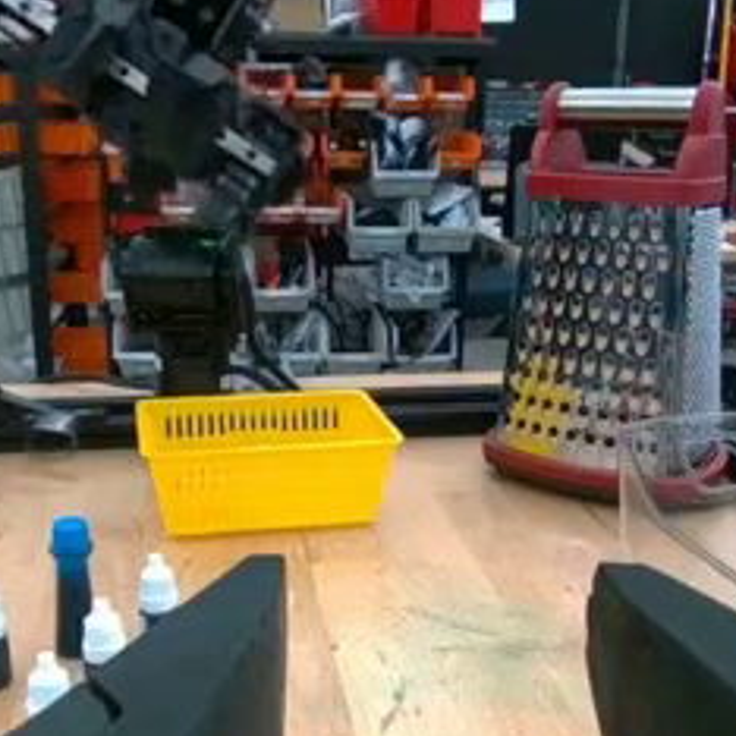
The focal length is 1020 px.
Q1. The length of the yellow basket is what? No need to be exact.
A1. About 14 cm.

Q2. How far back from the lens is the yellow basket? No need to be exact.
A2. About 59 cm.

